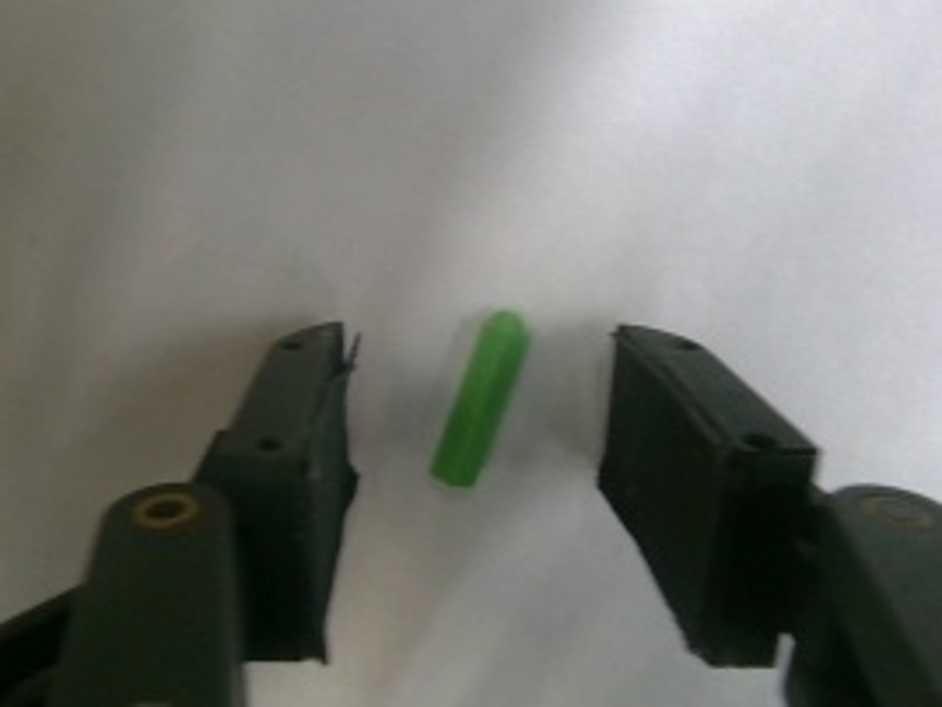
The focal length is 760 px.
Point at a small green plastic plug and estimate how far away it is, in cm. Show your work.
Location: (485, 400)
Edges: (449, 485), (514, 311)
Size in pixels = √((514 - 449)² + (485 - 311)²) = 186 px
Real size ≈ 2.7 cm
Depth = focal length × real size / size in pixels = 760 × 2.7 / 186 = 11.0 cm
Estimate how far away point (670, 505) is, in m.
0.080
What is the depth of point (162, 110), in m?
0.106
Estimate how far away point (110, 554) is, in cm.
6.2
